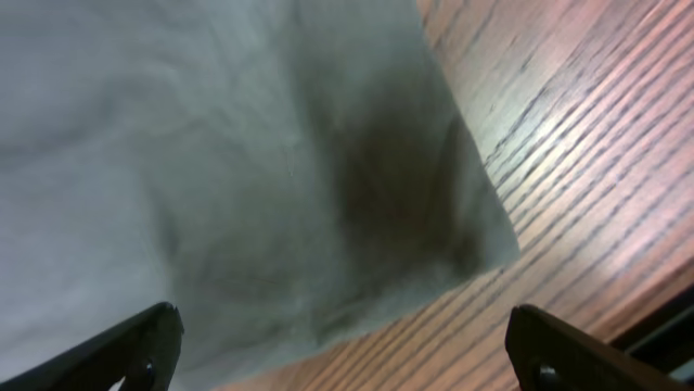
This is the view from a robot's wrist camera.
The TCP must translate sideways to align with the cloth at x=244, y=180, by 0.033 meters to the left.
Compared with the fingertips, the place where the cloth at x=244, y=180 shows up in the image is higher.
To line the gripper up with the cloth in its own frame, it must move 0.027 meters up.
